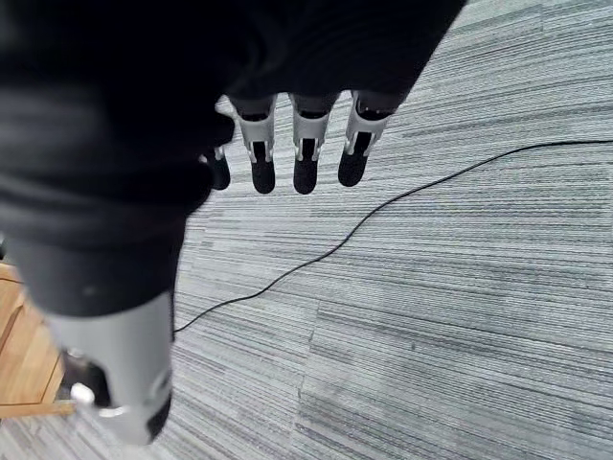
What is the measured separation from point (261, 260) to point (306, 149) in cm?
56.9

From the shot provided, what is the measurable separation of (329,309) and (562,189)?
1.374 ft

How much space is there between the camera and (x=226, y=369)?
66.3cm

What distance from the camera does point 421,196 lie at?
1.842ft

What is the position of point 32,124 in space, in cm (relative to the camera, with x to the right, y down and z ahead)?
(-4.0, -1.8, 4.5)

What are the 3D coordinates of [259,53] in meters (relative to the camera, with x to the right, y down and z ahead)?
(-0.008, -0.040, 0.063)

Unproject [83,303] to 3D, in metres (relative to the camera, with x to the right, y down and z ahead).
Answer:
(-0.043, 0.011, 0.060)

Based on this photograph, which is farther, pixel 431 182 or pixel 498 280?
pixel 431 182

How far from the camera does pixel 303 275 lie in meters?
0.644

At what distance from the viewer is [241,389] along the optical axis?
2.055ft

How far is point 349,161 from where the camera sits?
15.8 centimetres

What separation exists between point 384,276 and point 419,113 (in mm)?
351

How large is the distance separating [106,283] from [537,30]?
0.796 metres

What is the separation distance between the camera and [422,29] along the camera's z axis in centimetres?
7.1

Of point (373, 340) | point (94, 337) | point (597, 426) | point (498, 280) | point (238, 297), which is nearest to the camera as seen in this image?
point (94, 337)

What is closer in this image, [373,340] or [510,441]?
[510,441]

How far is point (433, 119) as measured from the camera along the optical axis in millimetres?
601

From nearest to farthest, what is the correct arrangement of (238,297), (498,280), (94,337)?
(94,337), (498,280), (238,297)

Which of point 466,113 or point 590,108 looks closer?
point 590,108

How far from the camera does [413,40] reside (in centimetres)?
7.3

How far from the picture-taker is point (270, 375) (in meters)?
0.602

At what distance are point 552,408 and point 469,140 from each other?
1.430 feet

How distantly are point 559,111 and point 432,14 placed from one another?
1.971 ft
